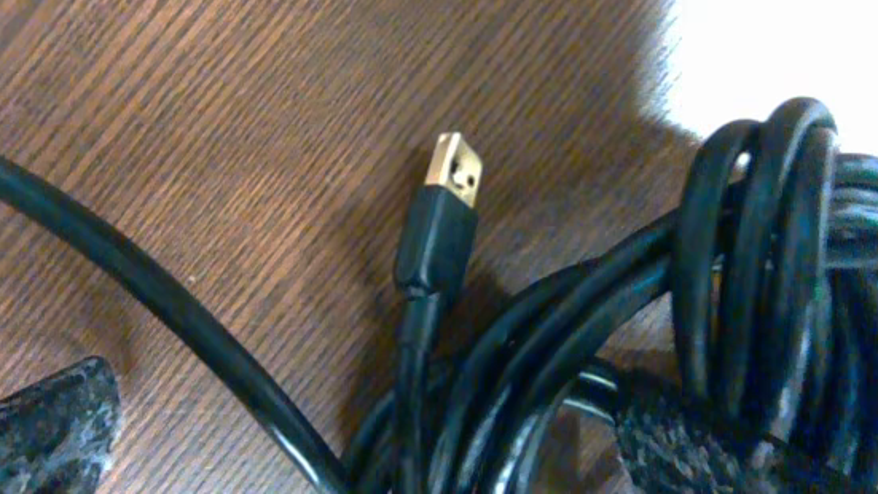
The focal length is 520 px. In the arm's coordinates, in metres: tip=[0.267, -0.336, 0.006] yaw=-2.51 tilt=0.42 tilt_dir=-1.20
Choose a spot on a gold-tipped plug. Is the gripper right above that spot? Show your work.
Gold-tipped plug: pixel (453, 174)
Going straight down, the gripper lands at: (363, 359)
Gap right in the image: about 0.016 m
Gap up in the image: about 0.040 m
Image right, in the arm's axes = (cos(yaw), sin(yaw)) = (cos(-2.51), sin(-2.51)) = (-0.807, -0.590)
Image up, in the arm's axes = (-sin(yaw), cos(yaw)) = (0.590, -0.807)
Move = gap right * image right + gap up * image up = 0.016 * (-0.807, -0.590) + 0.040 * (0.590, -0.807) = (0.011, -0.042) m
Goal = tip + move = (0.267, -0.336) + (0.011, -0.042) = (0.278, -0.378) m
Distance to move = sqrt(0.011^2 + (-0.042)^2) = 0.043 m
Lined up (within 0.02 m)? 0.043 >= 0.02, so no
